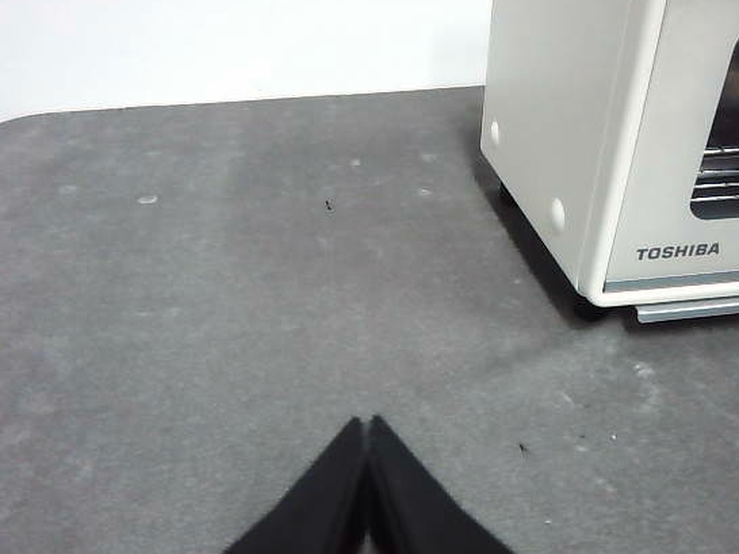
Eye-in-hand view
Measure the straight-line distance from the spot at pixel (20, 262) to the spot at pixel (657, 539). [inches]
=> 15.8 inches
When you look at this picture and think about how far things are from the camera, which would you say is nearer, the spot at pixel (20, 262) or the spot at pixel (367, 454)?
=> the spot at pixel (367, 454)
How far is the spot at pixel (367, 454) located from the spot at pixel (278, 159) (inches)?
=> 18.7 inches
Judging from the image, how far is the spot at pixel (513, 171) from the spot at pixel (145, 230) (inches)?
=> 10.3 inches
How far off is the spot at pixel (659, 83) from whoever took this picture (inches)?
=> 9.9 inches
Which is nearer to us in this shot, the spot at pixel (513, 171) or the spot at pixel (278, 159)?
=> the spot at pixel (513, 171)
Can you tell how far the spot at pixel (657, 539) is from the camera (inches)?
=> 9.0 inches
